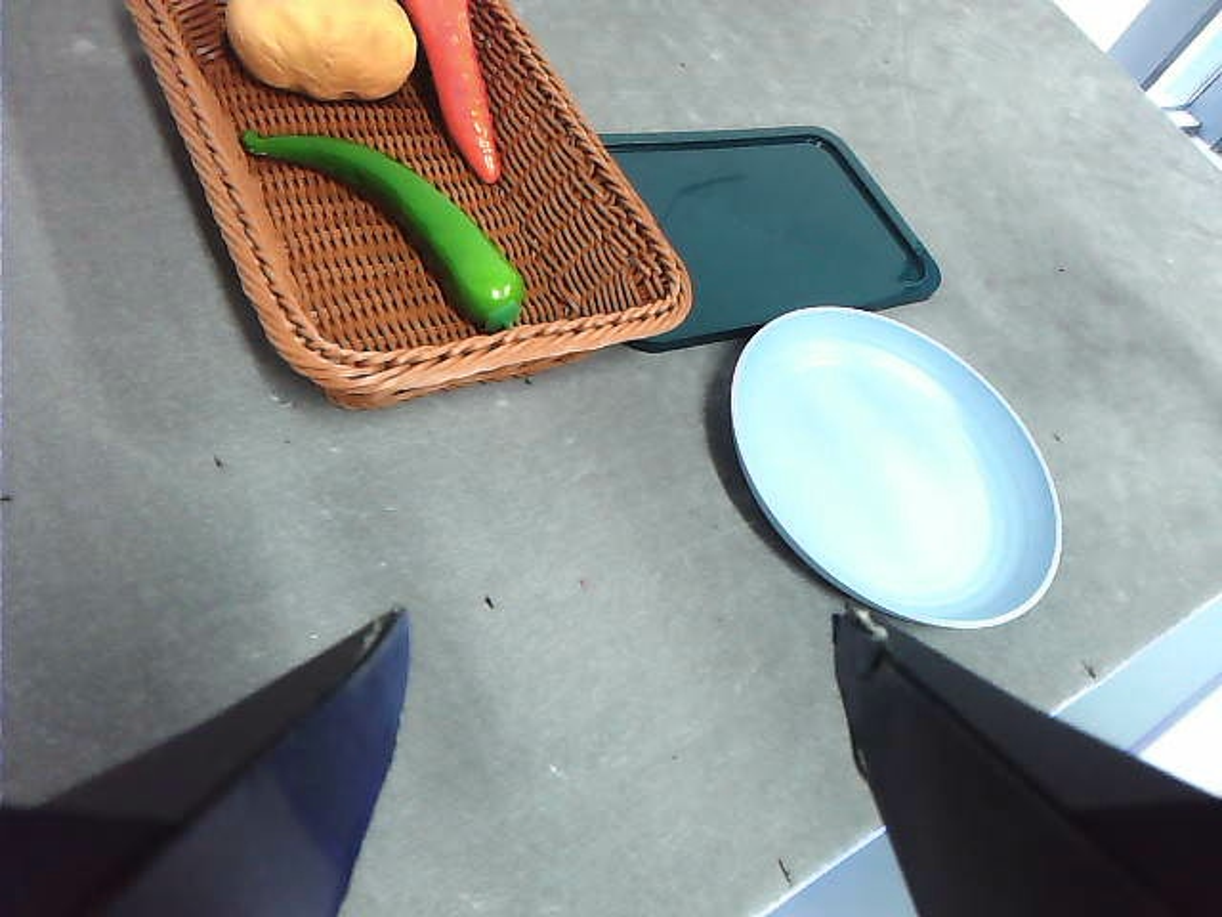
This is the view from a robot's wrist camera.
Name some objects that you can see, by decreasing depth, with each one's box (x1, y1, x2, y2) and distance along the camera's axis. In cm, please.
dark green tray: [603, 128, 939, 352], 55.7 cm
light blue plate: [731, 308, 1062, 629], 48.4 cm
red chili pepper: [403, 0, 500, 183], 45.4 cm
yellow potato: [225, 0, 416, 99], 42.2 cm
brown wicker basket: [128, 0, 691, 407], 40.6 cm
green chili pepper: [241, 130, 525, 332], 39.6 cm

